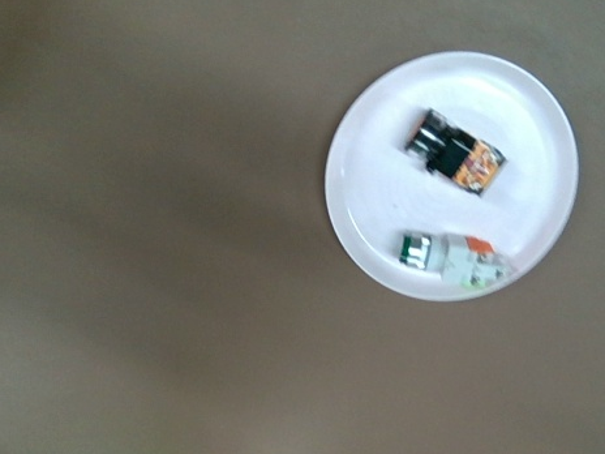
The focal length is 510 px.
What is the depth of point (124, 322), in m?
0.484
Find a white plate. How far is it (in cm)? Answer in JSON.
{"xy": [383, 196], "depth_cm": 39.8}
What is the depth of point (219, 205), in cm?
42.4
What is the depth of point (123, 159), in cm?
42.1
